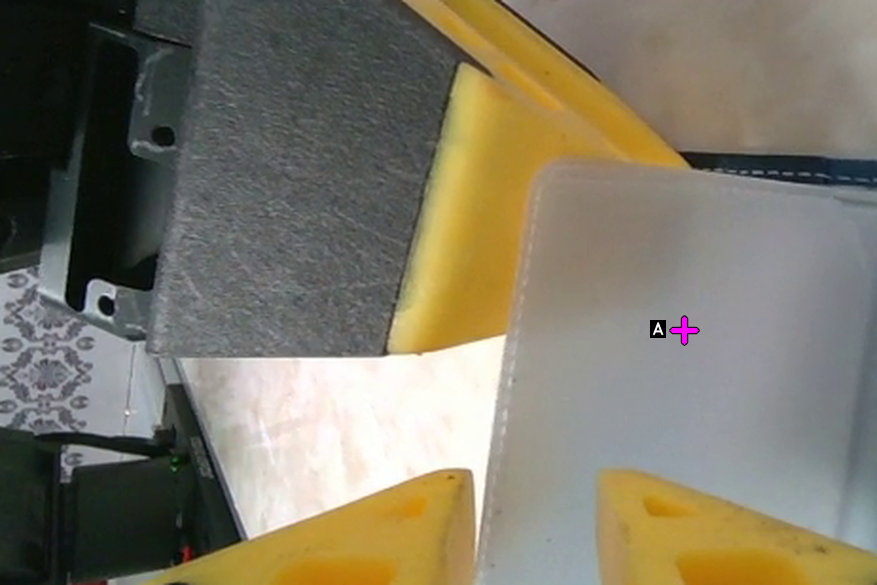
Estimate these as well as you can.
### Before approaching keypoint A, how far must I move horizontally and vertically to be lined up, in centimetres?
2.0 centimetres right, 1.5 centimetres up

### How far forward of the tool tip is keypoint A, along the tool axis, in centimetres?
1.7 centimetres

